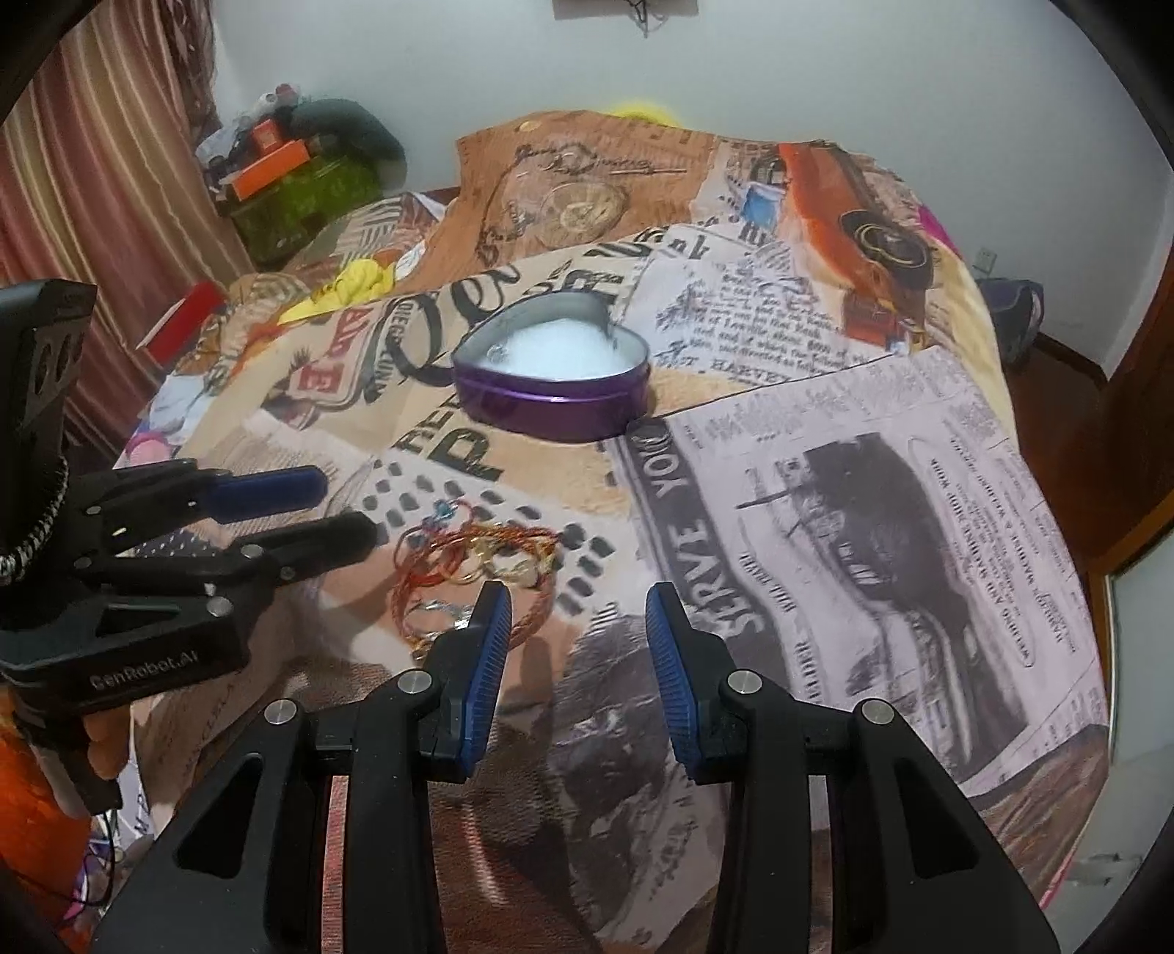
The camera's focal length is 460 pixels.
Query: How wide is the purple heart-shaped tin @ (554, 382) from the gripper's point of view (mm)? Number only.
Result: 98
